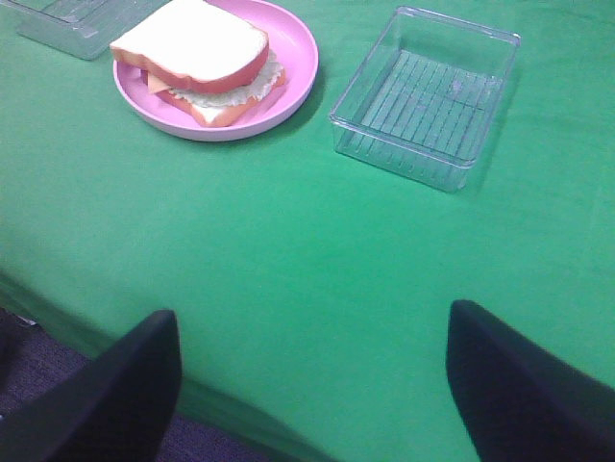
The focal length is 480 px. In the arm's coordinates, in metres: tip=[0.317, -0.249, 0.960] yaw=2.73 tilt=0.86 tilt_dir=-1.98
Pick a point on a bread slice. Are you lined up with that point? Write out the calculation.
Bread slice: pixel (190, 43)
Spot straight below the gripper: (301, 426)
Offset right in the picture ≈ -0.106 m
Offset up in the picture ≈ 0.341 m
Picture right, in the arm's axes = (cos(yaw), sin(yaw)) = (cos(2.73), sin(2.73)) = (-0.916, 0.400)
Picture up, in the arm's axes = (-sin(yaw), cos(yaw)) = (-0.400, -0.916)
Move = offset right × picture right + offset up × picture up = -0.106 × (-0.916, 0.400) + 0.341 × (-0.400, -0.916) = (-0.039, -0.355) m
Goal = tip + move = (0.317, -0.249) + (-0.039, -0.355) = (0.278, -0.604) m
Distance to move = √((-0.039)² + (-0.355)²) = 0.357 m
Lined up (within 0.02 m)? 0.357 ≥ 0.02, so no
